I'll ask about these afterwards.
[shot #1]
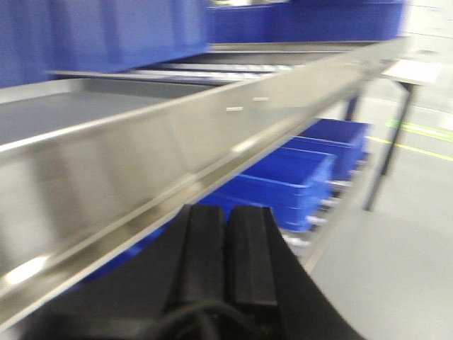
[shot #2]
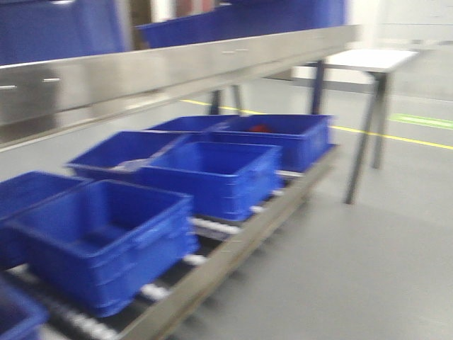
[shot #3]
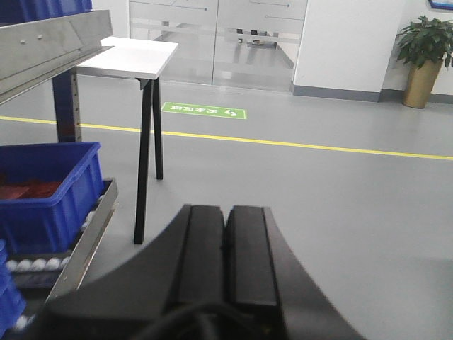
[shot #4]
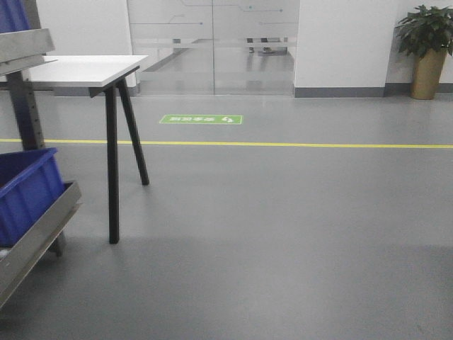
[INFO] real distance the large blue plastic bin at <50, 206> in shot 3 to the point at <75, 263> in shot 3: 168 mm
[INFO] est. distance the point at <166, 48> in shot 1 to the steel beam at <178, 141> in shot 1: 458 mm
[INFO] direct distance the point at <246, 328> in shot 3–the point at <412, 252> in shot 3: 1824 mm
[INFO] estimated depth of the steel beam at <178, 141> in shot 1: 278 mm
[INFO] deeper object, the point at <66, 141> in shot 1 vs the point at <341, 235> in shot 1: the point at <341, 235> in shot 1
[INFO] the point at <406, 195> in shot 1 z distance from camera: 2142 mm
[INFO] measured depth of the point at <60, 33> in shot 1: 508 mm
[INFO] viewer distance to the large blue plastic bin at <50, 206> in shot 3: 899 mm
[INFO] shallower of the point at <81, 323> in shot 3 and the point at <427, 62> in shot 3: the point at <81, 323> in shot 3
